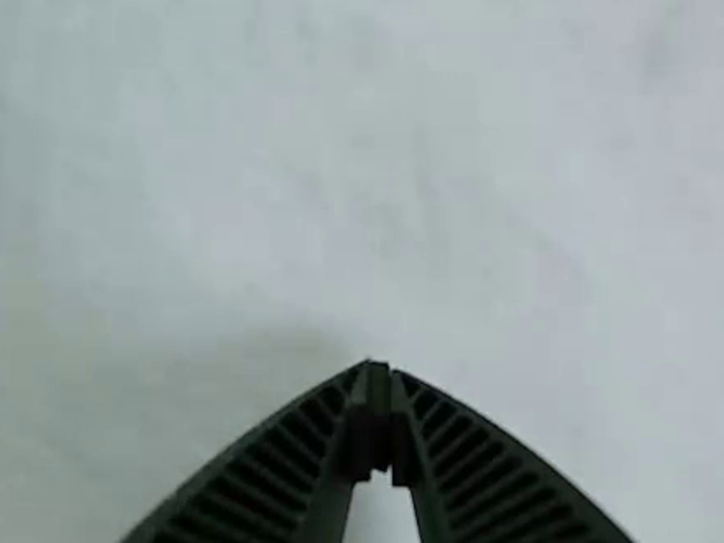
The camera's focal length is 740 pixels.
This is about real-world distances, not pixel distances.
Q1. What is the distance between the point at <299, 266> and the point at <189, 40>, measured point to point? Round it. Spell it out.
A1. six centimetres

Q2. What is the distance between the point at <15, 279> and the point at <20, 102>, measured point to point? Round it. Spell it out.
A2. four centimetres

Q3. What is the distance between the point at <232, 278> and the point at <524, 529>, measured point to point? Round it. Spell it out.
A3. ten centimetres

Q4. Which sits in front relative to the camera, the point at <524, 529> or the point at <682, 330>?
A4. the point at <524, 529>

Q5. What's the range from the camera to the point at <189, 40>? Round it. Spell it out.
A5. seventeen centimetres

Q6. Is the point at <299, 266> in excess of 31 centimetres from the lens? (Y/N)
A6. N

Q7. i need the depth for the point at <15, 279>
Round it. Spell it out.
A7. seventeen centimetres

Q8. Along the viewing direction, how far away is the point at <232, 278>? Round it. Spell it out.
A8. seventeen centimetres

